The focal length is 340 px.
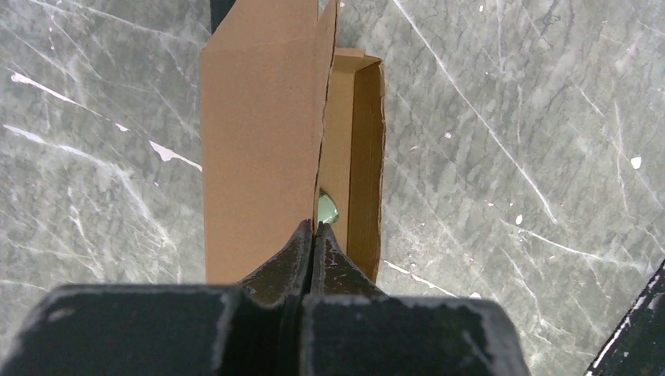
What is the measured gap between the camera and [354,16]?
25.7cm

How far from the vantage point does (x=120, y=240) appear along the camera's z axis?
27.8cm

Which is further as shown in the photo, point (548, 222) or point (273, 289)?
point (548, 222)

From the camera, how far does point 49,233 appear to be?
0.28 metres

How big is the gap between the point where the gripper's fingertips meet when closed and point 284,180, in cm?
4.1

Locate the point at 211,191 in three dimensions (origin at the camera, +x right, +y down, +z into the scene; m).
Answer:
(-0.077, 0.001, 0.217)

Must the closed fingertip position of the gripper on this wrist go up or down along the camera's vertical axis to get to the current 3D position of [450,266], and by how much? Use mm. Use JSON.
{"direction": "down", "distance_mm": 48}

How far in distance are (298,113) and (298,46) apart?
0.03 meters

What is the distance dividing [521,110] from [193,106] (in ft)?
0.85

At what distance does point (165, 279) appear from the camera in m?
0.28

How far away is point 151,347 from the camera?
0.101 feet

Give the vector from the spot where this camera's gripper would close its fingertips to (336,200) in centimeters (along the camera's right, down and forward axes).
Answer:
(1.0, -0.9, 12.8)

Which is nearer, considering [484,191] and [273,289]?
[273,289]

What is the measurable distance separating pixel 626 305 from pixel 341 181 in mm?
278

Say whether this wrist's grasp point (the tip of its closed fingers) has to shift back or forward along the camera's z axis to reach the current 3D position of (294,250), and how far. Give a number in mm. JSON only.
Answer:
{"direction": "back", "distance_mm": 42}

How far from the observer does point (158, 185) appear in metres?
0.27

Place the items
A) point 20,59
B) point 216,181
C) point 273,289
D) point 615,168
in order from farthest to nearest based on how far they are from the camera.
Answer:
point 615,168, point 20,59, point 216,181, point 273,289

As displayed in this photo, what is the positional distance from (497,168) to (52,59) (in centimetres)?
35.9

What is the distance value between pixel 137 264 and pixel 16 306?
111 millimetres

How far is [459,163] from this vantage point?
0.28 meters

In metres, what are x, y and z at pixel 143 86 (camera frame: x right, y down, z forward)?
(-0.146, -0.080, 0.261)

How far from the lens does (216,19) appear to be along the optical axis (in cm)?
24.5

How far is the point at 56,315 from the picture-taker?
32mm

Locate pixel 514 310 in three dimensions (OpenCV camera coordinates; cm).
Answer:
(16.1, 10.7, 29.7)

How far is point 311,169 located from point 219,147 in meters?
0.07

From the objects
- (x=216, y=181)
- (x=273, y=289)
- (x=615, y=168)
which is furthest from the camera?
(x=615, y=168)
